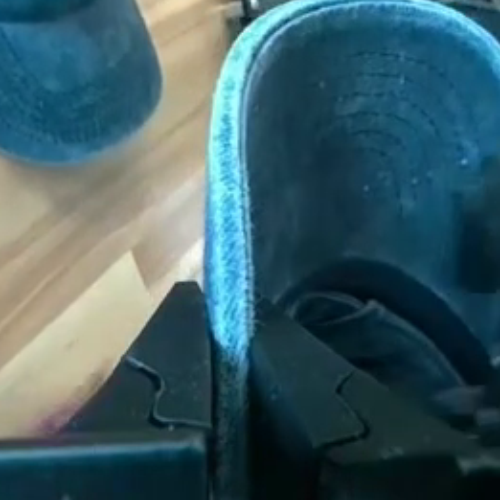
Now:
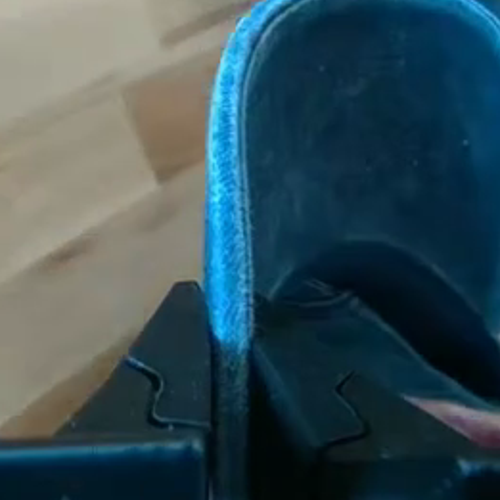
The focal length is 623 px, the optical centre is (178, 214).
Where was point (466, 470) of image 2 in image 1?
on the gripper
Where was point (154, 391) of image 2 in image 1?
on the gripper
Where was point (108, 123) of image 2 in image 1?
out of view
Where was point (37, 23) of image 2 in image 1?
out of view
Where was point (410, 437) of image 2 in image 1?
on the gripper
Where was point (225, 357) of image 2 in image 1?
on the gripper
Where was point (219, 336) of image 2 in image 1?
on the gripper
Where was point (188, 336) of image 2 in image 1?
on the gripper
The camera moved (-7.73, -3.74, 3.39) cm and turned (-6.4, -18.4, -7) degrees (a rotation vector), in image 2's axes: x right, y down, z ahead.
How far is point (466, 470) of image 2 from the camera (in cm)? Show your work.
In image 1: it moves with the camera, so can't triangulate
Depth by eye ~ 3.6 cm
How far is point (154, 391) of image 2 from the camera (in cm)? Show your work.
In image 1: it moves with the camera, so can't triangulate
Depth by eye ~ 6.9 cm
